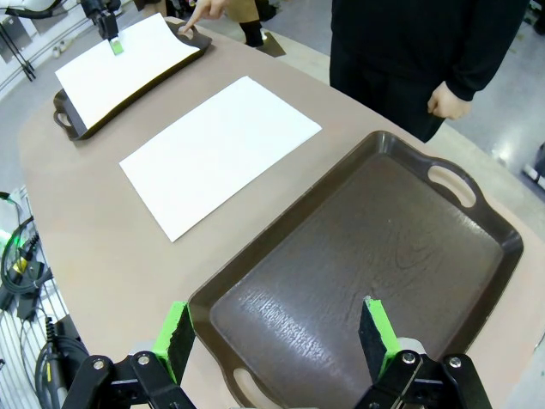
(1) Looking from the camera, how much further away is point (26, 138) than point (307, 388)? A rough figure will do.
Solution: 329 mm
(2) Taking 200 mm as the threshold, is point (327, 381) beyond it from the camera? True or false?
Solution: true
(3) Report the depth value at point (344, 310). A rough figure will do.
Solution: 348 mm
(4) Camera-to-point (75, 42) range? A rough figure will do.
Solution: 2964 mm
